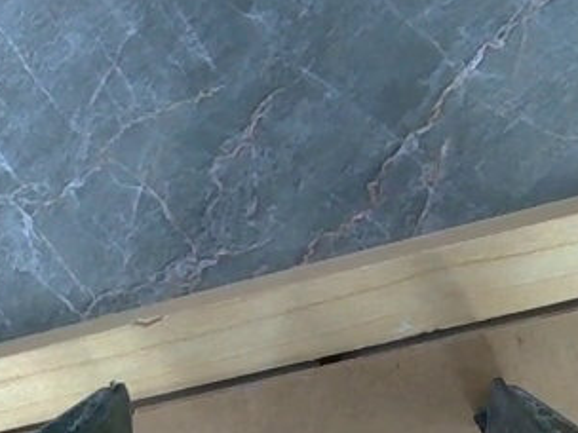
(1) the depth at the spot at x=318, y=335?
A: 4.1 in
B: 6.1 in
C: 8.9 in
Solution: B
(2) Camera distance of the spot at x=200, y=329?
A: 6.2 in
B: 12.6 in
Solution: A
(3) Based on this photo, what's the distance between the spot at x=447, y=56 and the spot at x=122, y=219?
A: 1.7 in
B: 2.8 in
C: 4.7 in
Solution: B
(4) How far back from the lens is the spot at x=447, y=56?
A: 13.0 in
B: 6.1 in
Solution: B
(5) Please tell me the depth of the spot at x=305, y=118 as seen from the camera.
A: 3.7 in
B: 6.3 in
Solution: B
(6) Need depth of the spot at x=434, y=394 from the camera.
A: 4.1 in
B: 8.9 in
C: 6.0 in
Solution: C
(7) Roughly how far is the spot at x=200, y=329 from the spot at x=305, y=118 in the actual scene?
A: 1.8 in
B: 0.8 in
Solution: A
